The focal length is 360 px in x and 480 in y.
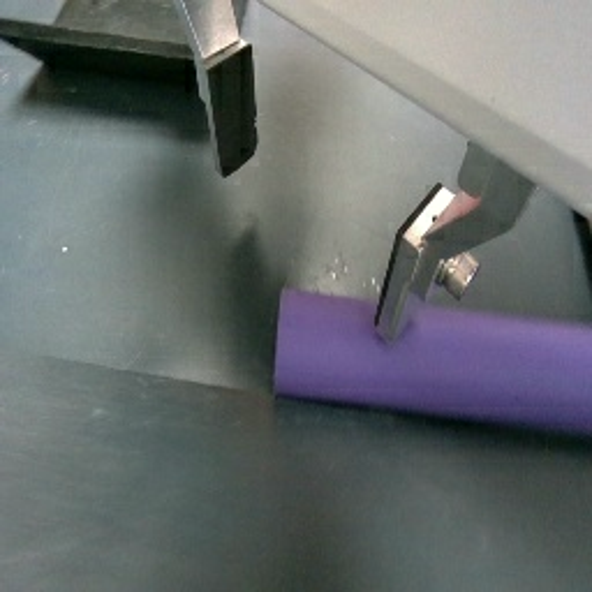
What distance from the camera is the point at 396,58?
0.072 metres

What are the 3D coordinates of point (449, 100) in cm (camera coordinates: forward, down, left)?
(7.0, -2.9, -3.1)

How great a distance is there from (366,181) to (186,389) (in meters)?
0.128

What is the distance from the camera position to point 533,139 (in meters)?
0.064

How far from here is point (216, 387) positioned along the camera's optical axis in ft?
0.474

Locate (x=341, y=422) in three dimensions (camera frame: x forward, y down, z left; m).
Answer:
(0.138, 0.036, -0.020)

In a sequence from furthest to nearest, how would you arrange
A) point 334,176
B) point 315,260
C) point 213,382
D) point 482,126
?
1. point 334,176
2. point 315,260
3. point 213,382
4. point 482,126

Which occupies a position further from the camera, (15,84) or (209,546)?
(15,84)

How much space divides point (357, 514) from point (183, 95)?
0.202 meters

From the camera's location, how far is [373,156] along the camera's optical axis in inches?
8.21

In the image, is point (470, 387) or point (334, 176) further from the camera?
point (334, 176)

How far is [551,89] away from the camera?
0.191 feet

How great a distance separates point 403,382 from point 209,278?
3.81 inches

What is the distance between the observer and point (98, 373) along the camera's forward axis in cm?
14.3

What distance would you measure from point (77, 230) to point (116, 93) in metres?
0.078

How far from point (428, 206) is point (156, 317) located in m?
0.123

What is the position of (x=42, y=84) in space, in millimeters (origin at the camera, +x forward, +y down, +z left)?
(222, -99, 153)

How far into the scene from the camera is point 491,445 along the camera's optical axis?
141mm

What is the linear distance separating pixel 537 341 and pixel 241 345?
0.390 feet

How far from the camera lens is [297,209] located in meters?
0.193

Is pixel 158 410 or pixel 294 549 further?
pixel 158 410

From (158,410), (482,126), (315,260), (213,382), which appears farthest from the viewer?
(315,260)

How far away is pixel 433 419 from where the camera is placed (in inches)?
5.88
